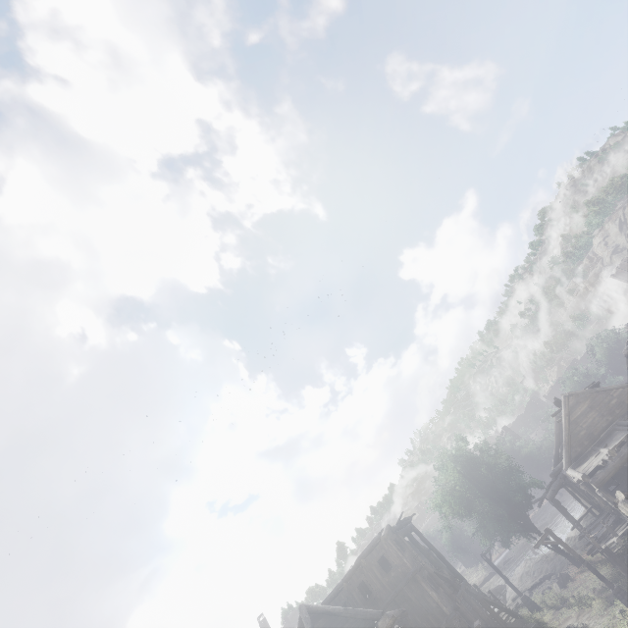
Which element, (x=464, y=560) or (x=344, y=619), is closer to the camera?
(x=344, y=619)

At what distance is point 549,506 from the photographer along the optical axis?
57094 mm

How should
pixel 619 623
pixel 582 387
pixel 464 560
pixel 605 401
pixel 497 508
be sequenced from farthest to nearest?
pixel 464 560
pixel 582 387
pixel 497 508
pixel 605 401
pixel 619 623

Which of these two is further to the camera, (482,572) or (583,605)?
(482,572)

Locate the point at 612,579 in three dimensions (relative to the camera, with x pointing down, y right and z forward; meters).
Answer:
(17.66, 19.88, 20.89)

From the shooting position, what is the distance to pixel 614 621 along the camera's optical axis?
17.4 metres

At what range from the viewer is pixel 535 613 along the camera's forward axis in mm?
24781

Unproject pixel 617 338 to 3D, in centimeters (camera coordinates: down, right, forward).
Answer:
(500, 6311, 6525)

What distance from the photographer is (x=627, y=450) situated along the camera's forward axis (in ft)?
61.7

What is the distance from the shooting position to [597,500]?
2114 centimetres

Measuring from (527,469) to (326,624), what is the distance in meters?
58.5

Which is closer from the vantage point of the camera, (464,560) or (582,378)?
(582,378)

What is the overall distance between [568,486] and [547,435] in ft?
137

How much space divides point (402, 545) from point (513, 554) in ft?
153

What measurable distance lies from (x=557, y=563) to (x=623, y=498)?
31.7 meters

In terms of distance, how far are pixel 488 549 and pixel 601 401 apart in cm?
1647

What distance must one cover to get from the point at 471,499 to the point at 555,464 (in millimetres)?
8272

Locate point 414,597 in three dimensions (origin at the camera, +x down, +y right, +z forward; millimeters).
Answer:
(18623, 6616, 20656)

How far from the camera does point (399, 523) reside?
988 inches

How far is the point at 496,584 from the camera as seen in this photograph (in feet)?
168

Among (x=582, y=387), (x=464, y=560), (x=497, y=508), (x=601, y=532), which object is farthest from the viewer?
(x=464, y=560)

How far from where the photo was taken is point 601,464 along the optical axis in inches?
758

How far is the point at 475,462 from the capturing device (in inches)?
1204
